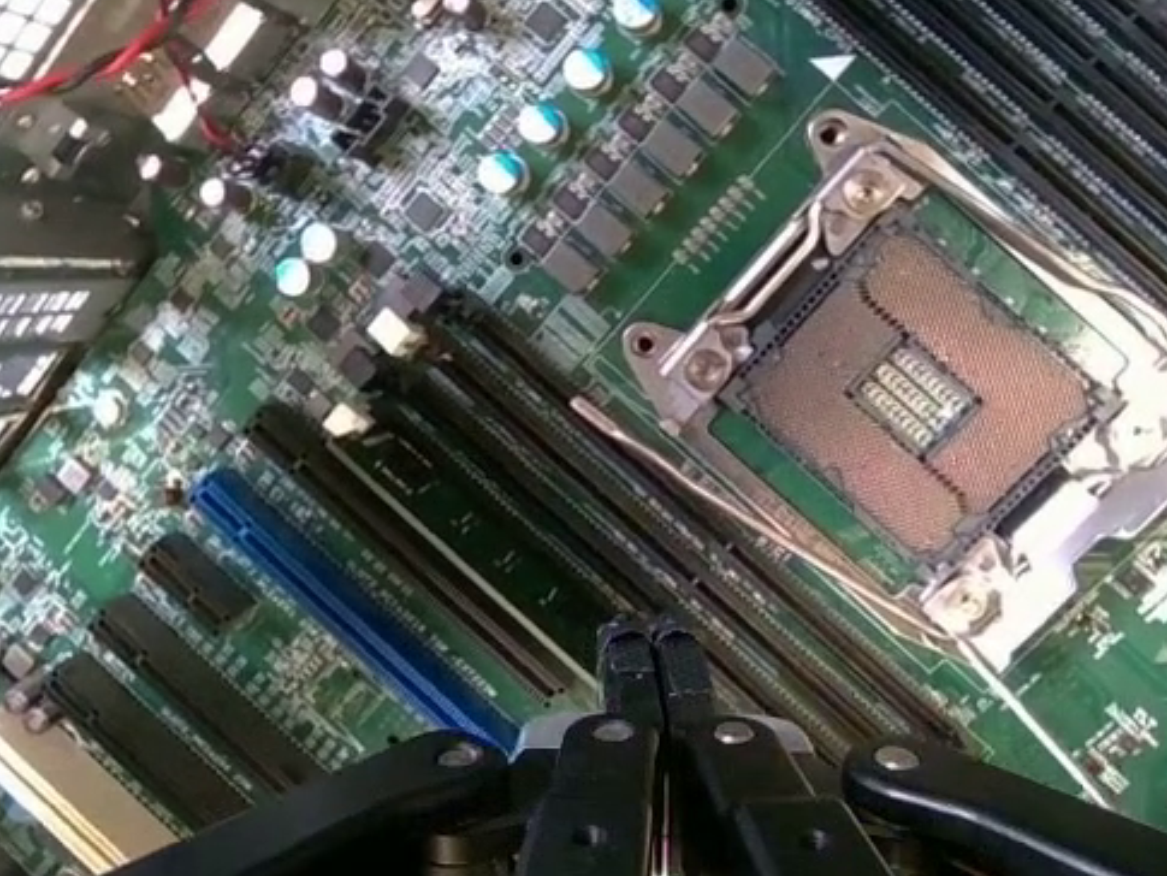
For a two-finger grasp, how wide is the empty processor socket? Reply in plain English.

2.4 in wide.

